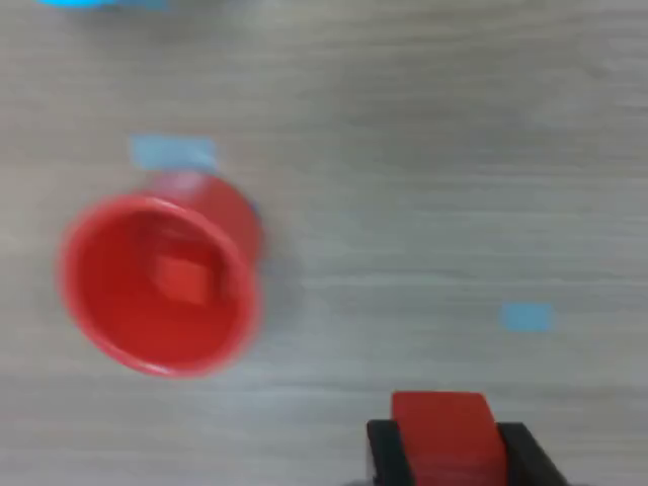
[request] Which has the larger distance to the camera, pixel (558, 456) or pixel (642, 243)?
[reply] Pixel (558, 456)
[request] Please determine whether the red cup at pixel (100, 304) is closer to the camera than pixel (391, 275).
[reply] Yes
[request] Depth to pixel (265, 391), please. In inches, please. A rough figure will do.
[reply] Roughly 16 inches
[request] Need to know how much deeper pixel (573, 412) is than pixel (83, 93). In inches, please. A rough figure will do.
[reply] Roughly 2 inches
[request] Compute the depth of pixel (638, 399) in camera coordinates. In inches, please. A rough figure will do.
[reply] Roughly 15 inches
